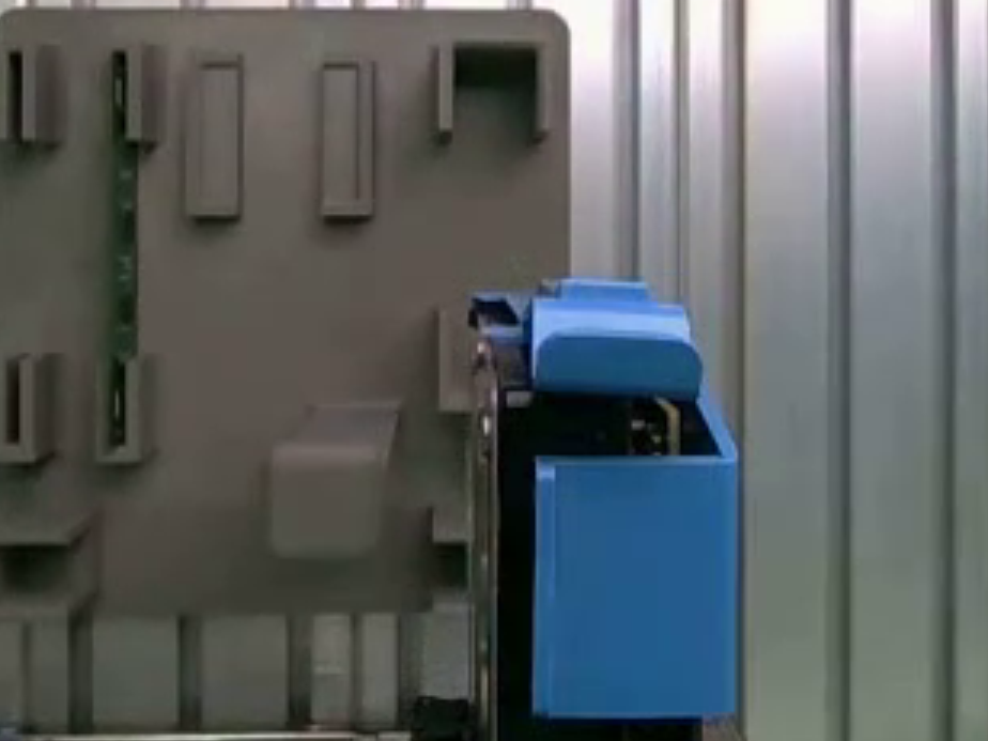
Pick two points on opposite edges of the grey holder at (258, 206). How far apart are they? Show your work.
Physical span ≈ 21.5 cm
Opposite edges: (277, 11), (277, 611)
Span in pixels = 611 − 11 = 600 px
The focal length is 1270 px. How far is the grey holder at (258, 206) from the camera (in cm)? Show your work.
Depth = focal length × physical span / span in pixels = 1270 × 21.5 / 600 = 45.5 cm
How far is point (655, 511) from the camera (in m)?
0.118
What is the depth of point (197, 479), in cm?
45.2
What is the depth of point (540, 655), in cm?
11.8
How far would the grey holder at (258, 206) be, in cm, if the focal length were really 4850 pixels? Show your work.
Depth = focal length × physical span / span in pixels = 4850 × 21.5 / 600 = 173.8 cm
